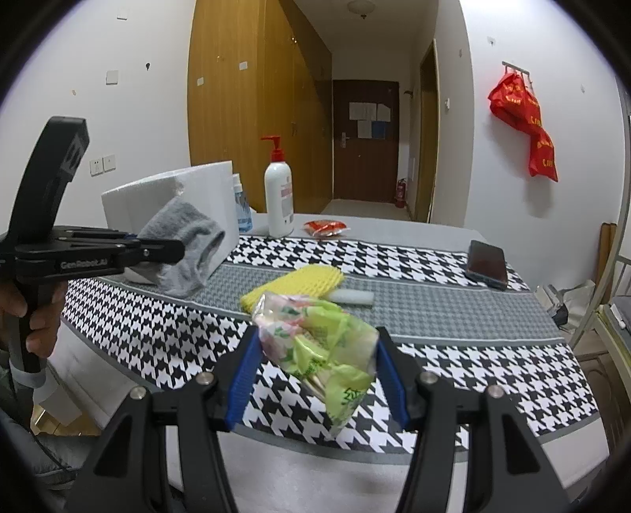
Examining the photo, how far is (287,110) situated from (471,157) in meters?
1.436

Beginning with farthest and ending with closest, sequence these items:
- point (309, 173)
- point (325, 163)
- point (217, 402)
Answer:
point (325, 163), point (309, 173), point (217, 402)

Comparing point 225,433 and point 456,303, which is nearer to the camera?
point 225,433

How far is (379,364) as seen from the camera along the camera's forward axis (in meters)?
0.097

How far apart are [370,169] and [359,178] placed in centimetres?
22.6

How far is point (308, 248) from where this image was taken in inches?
16.55

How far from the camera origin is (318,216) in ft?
1.912

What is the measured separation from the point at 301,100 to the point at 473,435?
2.492 meters

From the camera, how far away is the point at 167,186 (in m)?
0.242

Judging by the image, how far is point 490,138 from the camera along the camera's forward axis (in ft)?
2.909

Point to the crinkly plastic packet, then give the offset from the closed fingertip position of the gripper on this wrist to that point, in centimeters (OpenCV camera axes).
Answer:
[320, 339], offset (0.1, -0.5, -2.4)

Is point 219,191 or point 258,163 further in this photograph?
point 258,163

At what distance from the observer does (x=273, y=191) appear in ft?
1.376

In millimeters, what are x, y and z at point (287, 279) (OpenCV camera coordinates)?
(-34, 14, 292)

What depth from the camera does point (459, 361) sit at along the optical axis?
0.190m

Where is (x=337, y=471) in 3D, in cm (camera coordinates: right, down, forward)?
(1.4, 13.3, 11.7)

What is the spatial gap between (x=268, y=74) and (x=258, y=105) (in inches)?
12.09

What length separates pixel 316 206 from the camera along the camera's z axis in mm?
2939
